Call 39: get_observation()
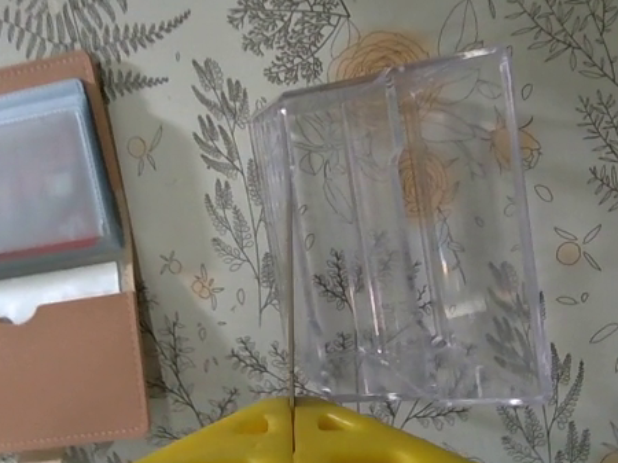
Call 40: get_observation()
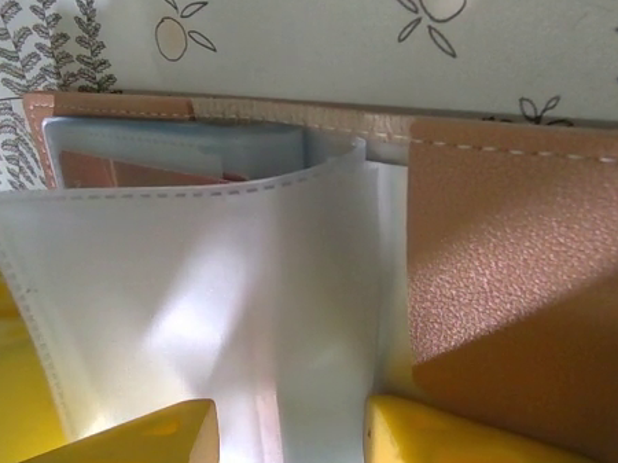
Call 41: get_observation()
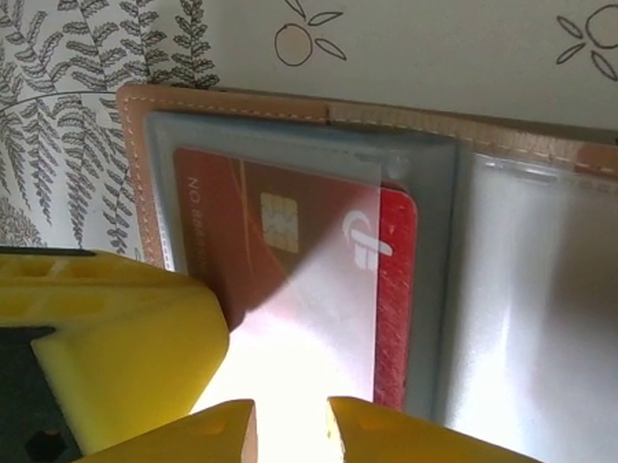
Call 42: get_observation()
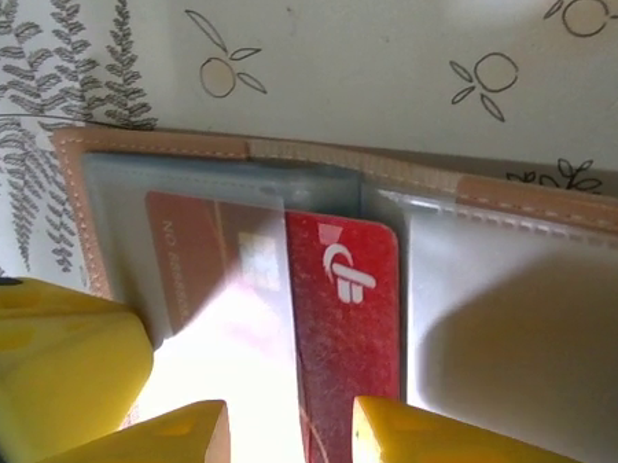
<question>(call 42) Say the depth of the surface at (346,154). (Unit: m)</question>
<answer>Around 0.093 m.</answer>
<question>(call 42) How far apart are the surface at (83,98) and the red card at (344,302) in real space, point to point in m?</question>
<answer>Approximately 0.083 m.</answer>
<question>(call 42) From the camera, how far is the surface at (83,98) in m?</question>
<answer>Roughly 0.127 m.</answer>
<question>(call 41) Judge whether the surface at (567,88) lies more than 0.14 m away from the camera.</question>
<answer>no</answer>
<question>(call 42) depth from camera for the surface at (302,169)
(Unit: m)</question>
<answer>Looks like 0.091 m.</answer>
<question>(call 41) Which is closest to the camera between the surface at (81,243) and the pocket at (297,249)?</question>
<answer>Going with the pocket at (297,249).</answer>
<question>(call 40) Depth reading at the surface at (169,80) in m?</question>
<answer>It's roughly 0.100 m from the lens.</answer>
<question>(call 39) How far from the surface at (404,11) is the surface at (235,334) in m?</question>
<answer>Roughly 0.147 m.</answer>
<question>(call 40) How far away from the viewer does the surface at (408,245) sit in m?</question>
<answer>The depth is 0.077 m.</answer>
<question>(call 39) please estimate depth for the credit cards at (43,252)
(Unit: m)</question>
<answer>It's 0.214 m away.</answer>
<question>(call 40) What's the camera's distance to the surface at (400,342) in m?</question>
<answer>The depth is 0.085 m.</answer>
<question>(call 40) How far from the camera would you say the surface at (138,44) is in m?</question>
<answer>Roughly 0.102 m.</answer>
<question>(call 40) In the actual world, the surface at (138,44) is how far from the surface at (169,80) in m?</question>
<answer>I'd say 0.010 m.</answer>
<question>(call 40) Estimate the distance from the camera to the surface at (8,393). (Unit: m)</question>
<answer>Approximately 0.085 m.</answer>
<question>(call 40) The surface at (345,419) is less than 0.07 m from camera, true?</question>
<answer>no</answer>
